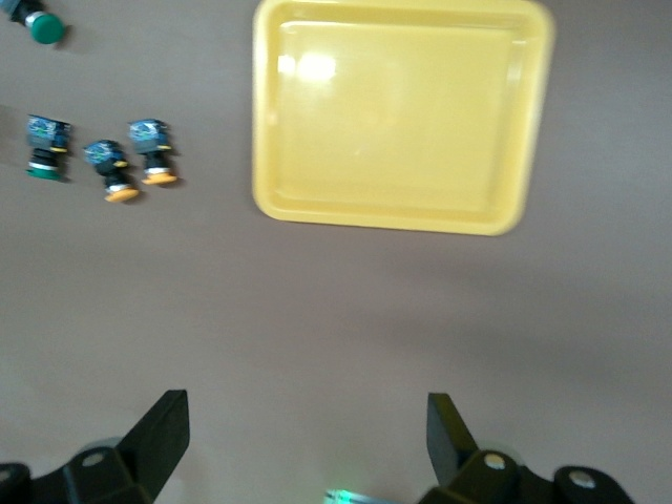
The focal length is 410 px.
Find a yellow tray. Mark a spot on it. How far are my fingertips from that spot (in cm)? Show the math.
Where the fingertips would meet: at (311, 401), depth ≈ 16.4 cm
Yellow tray: at (397, 107), depth ≈ 50.1 cm
Ahead = object depth − fingertip depth = 50.1 − 16.4 = 33.7 cm
Right of the fingertips ≈ 8.3 cm
Down from the fingertips ≈ -24.0 cm
Straight-line distance = √(ahead² + right² + down²) = √(33.7² + 8.3² + (-24.0)²) = 42.2 cm
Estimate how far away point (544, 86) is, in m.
0.483
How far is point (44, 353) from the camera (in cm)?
63.3
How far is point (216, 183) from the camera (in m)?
0.545
